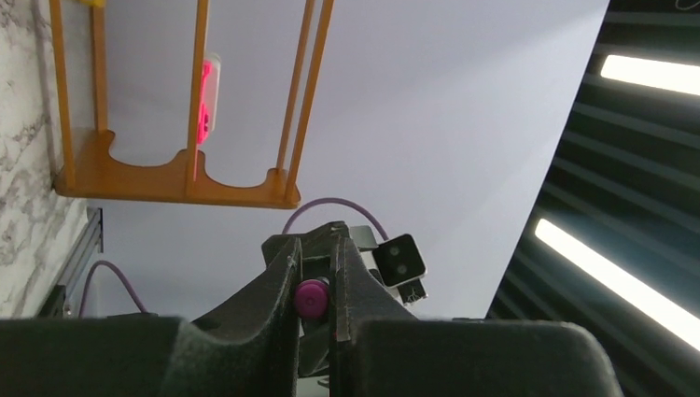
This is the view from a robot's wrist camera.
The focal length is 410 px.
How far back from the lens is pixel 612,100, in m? I'd estimate 2.115 metres.
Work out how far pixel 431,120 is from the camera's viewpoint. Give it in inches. Pixel 431,120 sits about 32.5 inches away.
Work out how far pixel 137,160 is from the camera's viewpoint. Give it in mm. Roughly 678 millimetres.
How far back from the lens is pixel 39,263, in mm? Somewhere near 449 millimetres.
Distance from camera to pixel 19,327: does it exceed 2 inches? no
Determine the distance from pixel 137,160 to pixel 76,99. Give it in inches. It comes to 7.1 inches.
